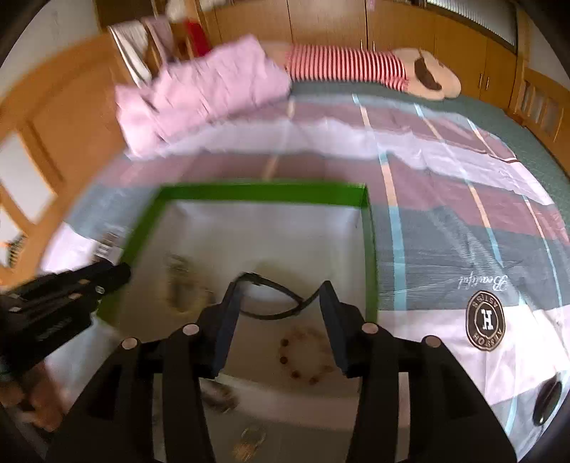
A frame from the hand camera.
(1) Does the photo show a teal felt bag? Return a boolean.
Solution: false
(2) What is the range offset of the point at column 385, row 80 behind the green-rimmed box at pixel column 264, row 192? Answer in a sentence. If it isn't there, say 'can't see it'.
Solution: Compared with the green-rimmed box at pixel column 264, row 192, the point at column 385, row 80 is farther from the lens by 0.423 meters.
